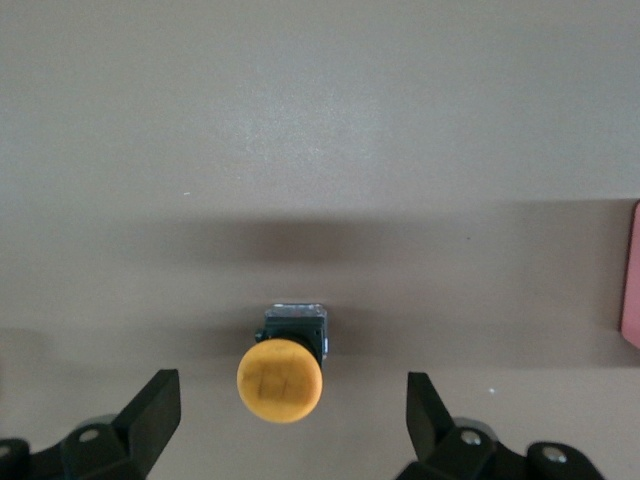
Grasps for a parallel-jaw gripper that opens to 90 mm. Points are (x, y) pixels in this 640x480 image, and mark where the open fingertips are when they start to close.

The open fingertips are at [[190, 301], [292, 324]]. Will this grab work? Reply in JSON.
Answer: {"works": false, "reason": "finger_hits_object"}

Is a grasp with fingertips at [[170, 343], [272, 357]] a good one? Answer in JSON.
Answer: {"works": false, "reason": "finger_hits_object"}

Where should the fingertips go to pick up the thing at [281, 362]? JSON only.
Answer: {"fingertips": [[225, 346], [341, 365]]}

